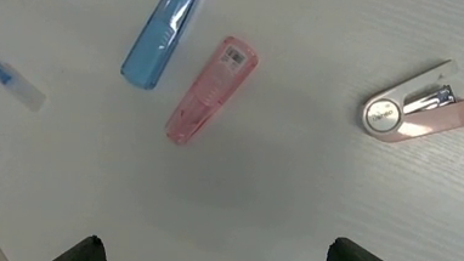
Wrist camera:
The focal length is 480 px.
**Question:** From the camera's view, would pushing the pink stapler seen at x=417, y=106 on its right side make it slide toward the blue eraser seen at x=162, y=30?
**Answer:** Yes

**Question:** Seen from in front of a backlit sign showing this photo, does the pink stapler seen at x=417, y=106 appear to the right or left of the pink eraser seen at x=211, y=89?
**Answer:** Right

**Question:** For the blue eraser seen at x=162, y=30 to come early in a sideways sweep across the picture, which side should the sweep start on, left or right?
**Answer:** Left

